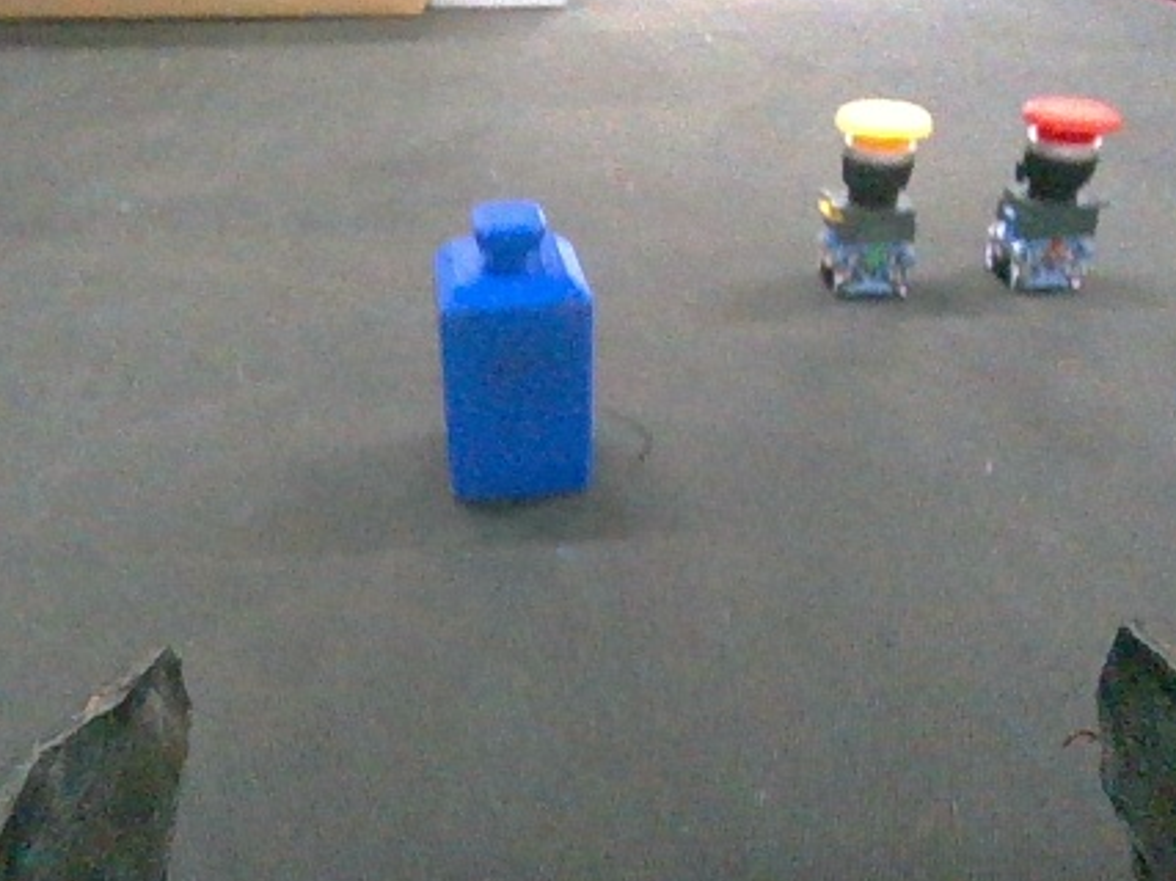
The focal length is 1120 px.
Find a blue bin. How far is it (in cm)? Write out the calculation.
Position in the image: (508, 282)
Endpoints: (513, 202), (513, 499)
Span in the image = 499 − 202 = 297 px
Real span ≈ 9.6 cm
Distance = focal length × real span ÷ span in the image = 1120 × 9.6 ÷ 297 = 36.2 cm
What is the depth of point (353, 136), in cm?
73.9
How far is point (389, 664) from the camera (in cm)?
30.5
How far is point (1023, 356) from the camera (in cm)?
44.8
